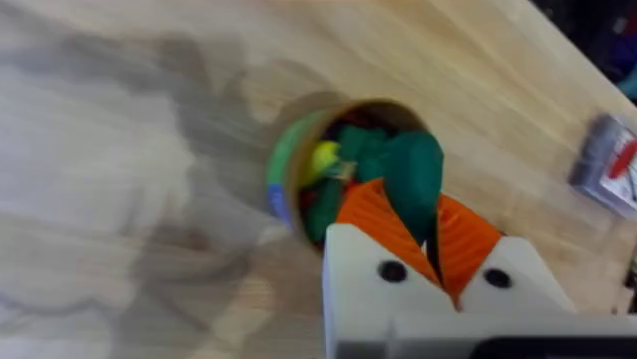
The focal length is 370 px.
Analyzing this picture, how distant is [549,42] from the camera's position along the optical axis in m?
0.517

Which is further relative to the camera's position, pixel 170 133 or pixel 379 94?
pixel 379 94

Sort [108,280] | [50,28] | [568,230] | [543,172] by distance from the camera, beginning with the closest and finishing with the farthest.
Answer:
[50,28] < [108,280] < [543,172] < [568,230]

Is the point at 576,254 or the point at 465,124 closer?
the point at 465,124

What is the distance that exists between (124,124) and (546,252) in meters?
0.634

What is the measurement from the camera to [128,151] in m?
0.293

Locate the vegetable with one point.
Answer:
(411,179)

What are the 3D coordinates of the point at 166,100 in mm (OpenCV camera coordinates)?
(-125, -64, 301)

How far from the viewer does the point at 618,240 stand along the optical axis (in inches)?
28.07

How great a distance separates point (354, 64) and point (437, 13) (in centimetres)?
12.5

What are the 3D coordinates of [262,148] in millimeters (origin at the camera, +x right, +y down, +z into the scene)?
(-52, -29, 347)

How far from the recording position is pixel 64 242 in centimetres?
28.2

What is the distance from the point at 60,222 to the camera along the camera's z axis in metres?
0.279

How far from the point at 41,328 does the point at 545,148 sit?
2.102 feet

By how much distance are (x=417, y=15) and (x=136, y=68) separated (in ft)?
0.956

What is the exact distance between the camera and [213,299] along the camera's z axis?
0.346 metres

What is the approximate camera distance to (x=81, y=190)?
28.2 cm

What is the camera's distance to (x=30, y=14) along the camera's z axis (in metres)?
0.252
